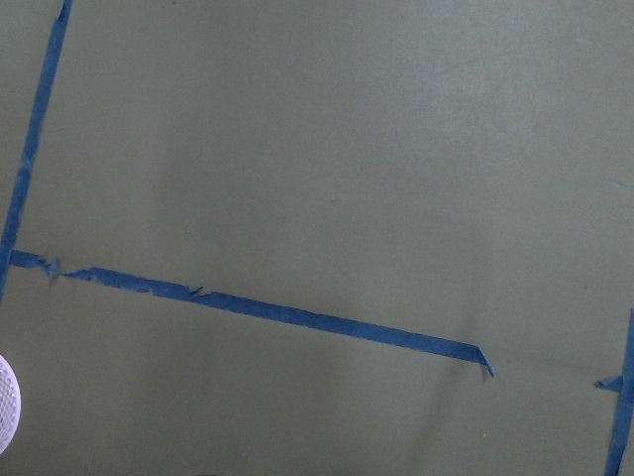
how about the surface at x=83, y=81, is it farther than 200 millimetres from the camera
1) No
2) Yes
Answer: 2
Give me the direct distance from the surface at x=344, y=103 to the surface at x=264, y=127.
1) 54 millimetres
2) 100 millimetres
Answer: 1
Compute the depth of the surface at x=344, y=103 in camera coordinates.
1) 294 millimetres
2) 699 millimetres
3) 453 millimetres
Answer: 1
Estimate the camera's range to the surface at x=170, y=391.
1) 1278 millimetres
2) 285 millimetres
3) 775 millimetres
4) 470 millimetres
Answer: 2
